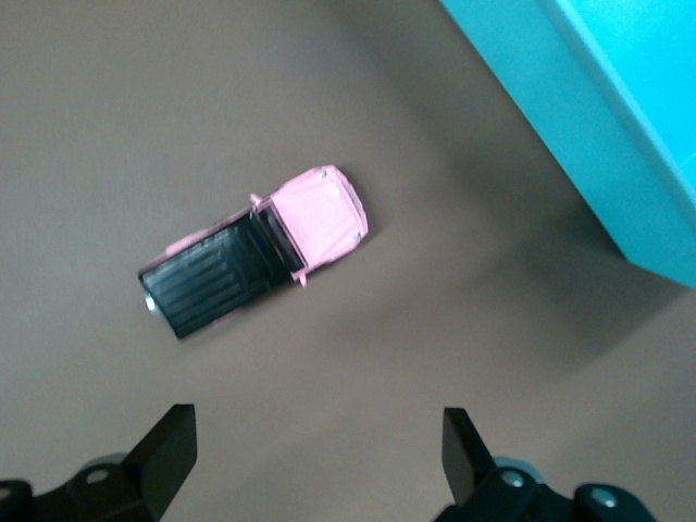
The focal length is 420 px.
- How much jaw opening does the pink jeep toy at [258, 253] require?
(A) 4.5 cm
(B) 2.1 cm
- A
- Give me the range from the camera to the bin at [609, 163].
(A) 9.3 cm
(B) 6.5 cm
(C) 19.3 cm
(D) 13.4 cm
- C
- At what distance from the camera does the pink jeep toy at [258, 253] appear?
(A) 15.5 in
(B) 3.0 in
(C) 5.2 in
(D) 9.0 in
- D
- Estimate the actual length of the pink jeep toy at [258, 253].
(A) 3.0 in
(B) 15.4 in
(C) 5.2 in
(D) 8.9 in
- C
